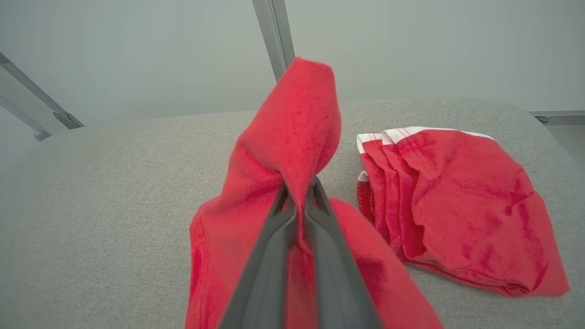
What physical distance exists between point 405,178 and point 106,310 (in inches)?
13.05

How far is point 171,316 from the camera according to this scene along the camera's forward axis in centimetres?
21.3

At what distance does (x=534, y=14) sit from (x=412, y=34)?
0.25 metres

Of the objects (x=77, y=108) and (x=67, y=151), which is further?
(x=77, y=108)

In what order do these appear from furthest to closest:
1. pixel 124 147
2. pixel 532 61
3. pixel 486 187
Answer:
pixel 532 61 → pixel 124 147 → pixel 486 187

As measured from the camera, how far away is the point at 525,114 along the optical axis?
315 millimetres

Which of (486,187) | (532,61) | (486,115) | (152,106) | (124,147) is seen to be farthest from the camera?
(152,106)

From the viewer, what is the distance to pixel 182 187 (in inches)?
12.04

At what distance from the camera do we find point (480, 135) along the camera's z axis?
0.24 m

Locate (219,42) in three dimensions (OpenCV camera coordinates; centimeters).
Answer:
(-19.6, -32.0, 58.8)

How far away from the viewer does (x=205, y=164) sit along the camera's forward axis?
0.33 meters

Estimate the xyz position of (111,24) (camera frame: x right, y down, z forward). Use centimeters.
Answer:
(-49.1, -37.6, 57.9)

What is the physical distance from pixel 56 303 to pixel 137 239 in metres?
0.12

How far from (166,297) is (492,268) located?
292 millimetres

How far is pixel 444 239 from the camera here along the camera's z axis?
171 millimetres

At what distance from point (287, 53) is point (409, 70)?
326 millimetres

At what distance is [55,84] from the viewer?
2.561ft

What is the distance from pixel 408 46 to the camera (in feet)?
1.78

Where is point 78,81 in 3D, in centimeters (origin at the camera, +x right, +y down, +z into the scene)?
(-75.8, -29.0, 75.7)

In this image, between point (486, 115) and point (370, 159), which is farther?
point (486, 115)

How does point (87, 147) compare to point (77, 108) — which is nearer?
point (87, 147)

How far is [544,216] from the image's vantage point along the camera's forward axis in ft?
0.59

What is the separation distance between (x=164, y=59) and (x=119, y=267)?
60.6 cm
